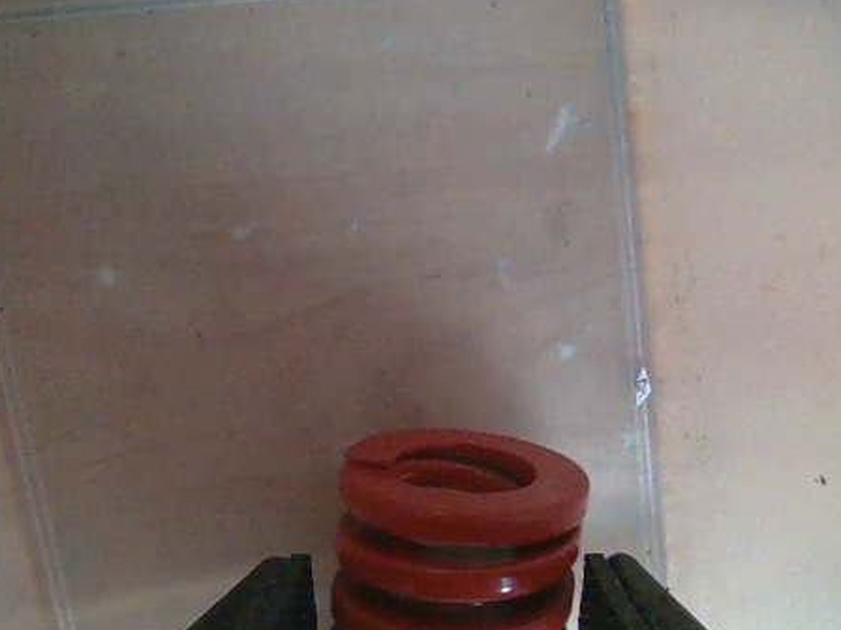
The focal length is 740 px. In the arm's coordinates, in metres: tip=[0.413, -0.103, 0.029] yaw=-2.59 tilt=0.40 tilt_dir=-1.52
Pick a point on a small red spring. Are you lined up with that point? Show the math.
Small red spring: pixel (460, 524)
Spot straight below the gripper: (444, 588)
Gap right in the picture ≈ -0.001 m
Gap up in the picture ≈ 0.014 m
Picture right, in the arm's axes = (cos(yaw), sin(yaw)) = (cos(-2.59), sin(-2.59)) = (-0.852, -0.524)
Picture up, in the arm's axes = (-sin(yaw), cos(yaw)) = (0.524, -0.852)
Move = gap right * picture right + gap up * picture up = -0.001 * (-0.852, -0.524) + 0.014 * (0.524, -0.852) = (0.008, -0.011) m
Goal = tip + move = (0.413, -0.103) + (0.008, -0.011) = (0.421, -0.114) m
Distance to move = sqrt(0.008^2 + (-0.011)^2) = 0.014 m
Lined up (within 0.02 m)? 0.014 < 0.02, so yes
